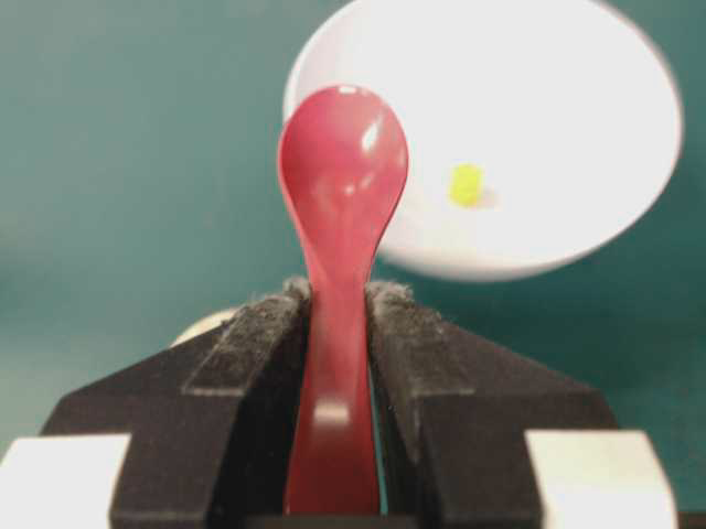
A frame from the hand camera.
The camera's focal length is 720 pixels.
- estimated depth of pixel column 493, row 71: 34.1 cm
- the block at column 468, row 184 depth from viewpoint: 31.5 cm
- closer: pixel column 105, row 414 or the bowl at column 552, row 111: Pixel column 105, row 414
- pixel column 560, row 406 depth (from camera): 8.1 cm
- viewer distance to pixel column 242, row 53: 39.7 cm
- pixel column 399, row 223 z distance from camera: 30.5 cm
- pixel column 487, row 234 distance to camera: 31.3 cm
